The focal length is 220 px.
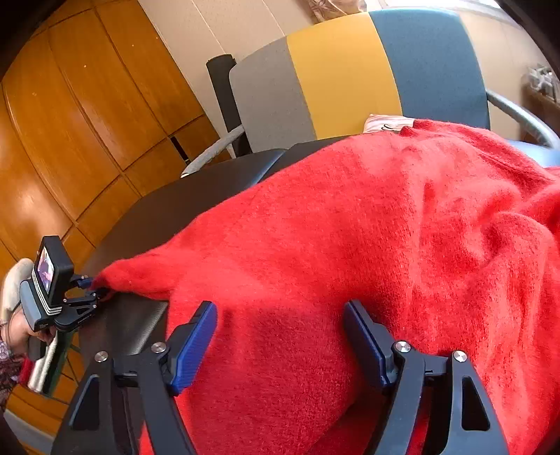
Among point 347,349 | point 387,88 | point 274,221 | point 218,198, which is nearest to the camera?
point 347,349

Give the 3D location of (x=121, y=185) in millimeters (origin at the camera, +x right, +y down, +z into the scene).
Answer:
(-851, -312, 899)

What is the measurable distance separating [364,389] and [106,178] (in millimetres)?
1266

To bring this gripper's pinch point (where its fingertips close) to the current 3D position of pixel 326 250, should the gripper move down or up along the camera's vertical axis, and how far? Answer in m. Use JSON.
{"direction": "up", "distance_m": 0.032}

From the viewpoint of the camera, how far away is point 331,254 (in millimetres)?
134

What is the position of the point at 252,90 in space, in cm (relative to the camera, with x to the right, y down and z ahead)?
(-12.2, -70.9, 80.9)

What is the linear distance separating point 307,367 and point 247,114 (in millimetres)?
1071

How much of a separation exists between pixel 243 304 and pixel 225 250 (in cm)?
5.7

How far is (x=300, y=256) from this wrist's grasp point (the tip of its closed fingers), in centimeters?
3.4

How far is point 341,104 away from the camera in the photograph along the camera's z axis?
67.2 cm

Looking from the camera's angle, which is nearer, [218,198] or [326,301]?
[326,301]

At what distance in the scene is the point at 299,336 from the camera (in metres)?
0.109

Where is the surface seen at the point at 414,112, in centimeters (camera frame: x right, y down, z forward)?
(47.9, -46.3, 54.5)

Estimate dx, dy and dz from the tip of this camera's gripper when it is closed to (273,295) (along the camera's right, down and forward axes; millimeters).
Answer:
(-5, -4, 3)

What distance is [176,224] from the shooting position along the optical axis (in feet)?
1.173

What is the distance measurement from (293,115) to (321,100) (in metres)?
0.148

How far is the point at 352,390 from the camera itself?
0.080 meters

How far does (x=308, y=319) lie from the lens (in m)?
0.115

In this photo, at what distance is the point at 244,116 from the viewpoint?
3.002 ft

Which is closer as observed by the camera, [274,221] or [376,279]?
[376,279]

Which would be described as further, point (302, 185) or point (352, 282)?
point (302, 185)

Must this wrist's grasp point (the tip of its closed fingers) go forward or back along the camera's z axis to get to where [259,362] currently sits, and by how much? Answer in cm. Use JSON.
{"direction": "back", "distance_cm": 2.5}

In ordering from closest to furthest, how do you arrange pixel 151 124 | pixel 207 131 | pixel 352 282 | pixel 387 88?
pixel 352 282
pixel 387 88
pixel 151 124
pixel 207 131

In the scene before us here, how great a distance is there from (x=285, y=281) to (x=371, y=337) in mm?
70

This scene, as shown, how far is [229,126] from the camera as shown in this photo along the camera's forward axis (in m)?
1.084

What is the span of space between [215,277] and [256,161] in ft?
1.024

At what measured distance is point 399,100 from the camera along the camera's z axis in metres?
0.550
